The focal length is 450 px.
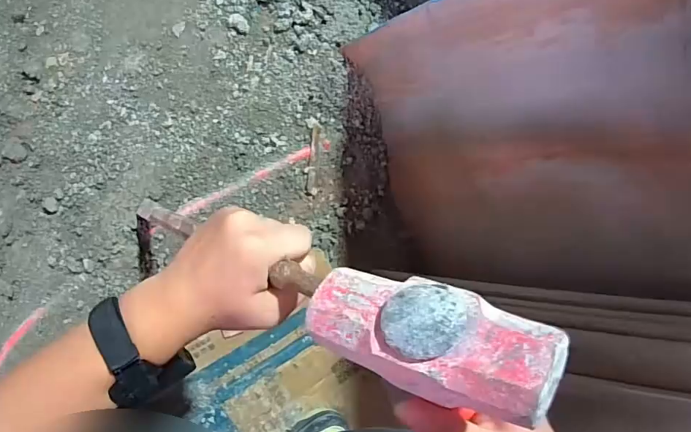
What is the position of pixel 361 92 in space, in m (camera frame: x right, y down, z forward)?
(0.024, -0.176, 0.626)

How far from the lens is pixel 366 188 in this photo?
677mm

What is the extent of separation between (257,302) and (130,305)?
0.083 metres

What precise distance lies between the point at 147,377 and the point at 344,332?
0.153 metres

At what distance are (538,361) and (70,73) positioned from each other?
56.6cm

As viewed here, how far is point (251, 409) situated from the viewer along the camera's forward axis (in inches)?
23.66

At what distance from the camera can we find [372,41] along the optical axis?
569 millimetres

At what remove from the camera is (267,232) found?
26.0 centimetres

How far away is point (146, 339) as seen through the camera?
0.249 meters

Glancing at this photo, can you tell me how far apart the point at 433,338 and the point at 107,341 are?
0.197m

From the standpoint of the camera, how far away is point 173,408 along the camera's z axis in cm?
53.8

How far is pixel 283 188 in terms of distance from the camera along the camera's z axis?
0.613m

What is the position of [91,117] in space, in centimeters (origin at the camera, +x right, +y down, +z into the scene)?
(-31.1, -12.2, 47.9)

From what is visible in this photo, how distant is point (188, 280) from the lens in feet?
0.873

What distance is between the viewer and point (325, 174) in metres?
0.648

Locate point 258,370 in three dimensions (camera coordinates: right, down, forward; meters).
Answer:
(-0.122, 0.219, 0.604)
